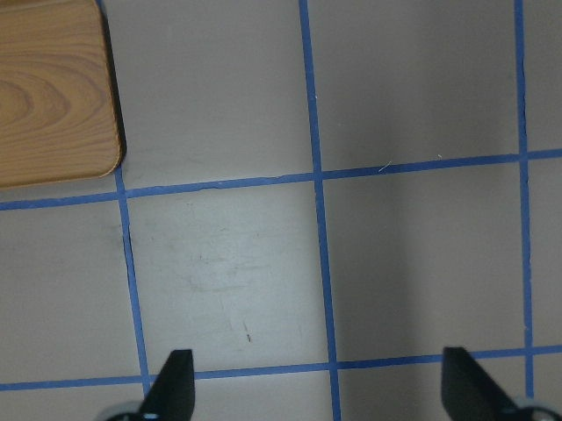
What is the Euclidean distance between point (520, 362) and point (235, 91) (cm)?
48.0

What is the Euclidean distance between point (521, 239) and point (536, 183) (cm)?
6.9

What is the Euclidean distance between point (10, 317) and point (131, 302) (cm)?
16.1

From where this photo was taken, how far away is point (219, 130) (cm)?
48.5

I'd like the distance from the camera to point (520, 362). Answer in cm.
49.9

